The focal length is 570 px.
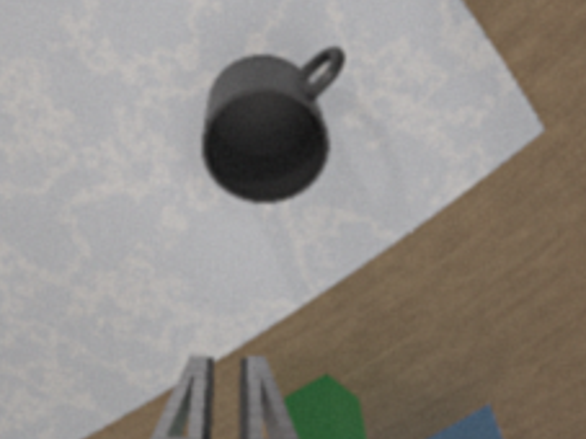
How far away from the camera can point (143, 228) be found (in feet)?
1.618

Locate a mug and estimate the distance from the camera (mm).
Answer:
(269,127), 447 mm

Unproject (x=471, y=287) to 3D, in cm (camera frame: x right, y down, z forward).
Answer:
(53.6, 20.9, 166.9)

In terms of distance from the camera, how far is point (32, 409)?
2.047ft

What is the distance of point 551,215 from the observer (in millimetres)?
1553

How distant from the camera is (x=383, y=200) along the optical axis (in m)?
0.496

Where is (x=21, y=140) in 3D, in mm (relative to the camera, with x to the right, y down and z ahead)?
(-225, -64, 438)

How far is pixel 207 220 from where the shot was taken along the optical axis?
1.620 ft

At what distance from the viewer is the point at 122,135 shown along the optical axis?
0.444m

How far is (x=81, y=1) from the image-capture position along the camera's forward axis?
15.02 inches

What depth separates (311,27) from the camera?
40.9 cm
